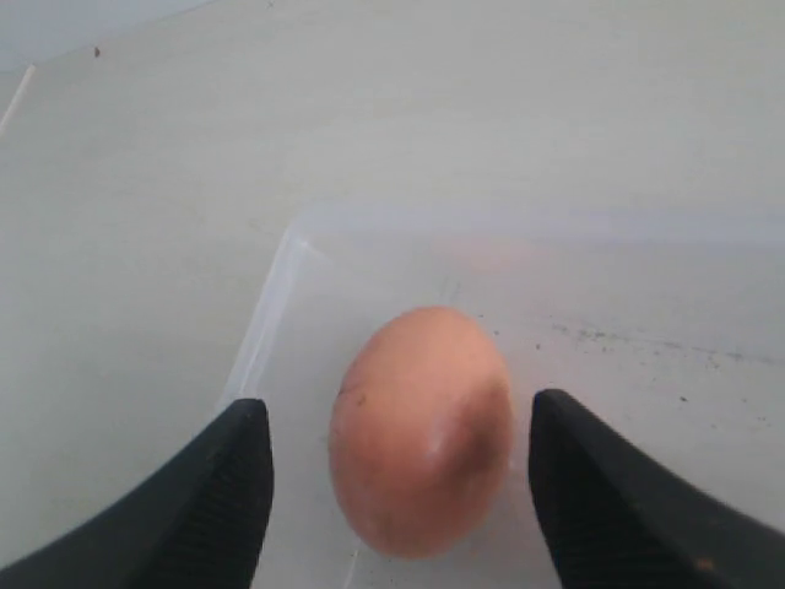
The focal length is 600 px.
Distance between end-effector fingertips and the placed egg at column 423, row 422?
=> 6 millimeters.
